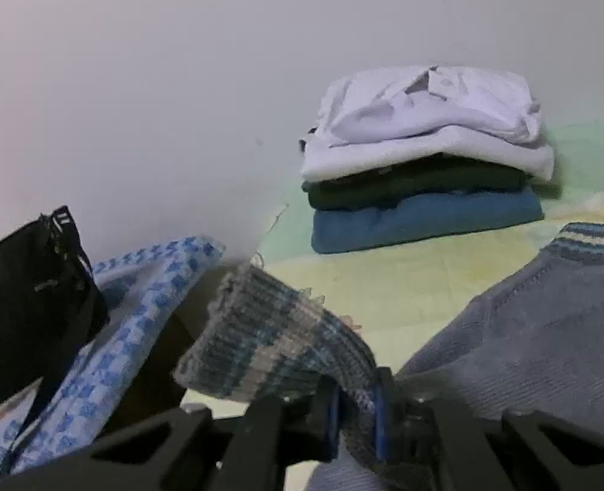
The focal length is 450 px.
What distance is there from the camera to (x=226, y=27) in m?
0.57

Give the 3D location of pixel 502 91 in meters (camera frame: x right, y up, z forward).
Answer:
(0.198, 0.160, 0.403)

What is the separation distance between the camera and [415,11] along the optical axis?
515 millimetres

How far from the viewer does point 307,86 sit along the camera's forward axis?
59.4 centimetres

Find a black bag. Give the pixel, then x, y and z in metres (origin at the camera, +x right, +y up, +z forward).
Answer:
[2,301], at (-0.348, -0.058, 0.428)

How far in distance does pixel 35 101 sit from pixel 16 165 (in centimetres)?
14.7

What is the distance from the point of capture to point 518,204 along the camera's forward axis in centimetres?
38.3

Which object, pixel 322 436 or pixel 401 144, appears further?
pixel 401 144

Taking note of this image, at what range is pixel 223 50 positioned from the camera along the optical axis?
58.6cm

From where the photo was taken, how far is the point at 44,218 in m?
0.46

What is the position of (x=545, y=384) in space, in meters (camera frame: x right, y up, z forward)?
(0.136, -0.078, 0.217)

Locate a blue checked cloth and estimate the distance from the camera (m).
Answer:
(134, 313), 0.518 m

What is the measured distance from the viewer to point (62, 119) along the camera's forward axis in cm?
68.2

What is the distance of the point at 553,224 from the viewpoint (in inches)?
14.69

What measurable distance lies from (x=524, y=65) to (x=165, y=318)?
0.57 m

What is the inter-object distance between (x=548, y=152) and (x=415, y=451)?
14.72 inches

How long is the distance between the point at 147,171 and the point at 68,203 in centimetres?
20.2

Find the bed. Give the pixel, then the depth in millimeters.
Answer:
[411,277], 375 millimeters

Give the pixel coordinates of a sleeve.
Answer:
(279,355)

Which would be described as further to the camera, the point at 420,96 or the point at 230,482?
the point at 420,96

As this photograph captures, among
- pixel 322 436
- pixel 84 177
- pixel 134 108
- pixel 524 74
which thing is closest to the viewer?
pixel 322 436
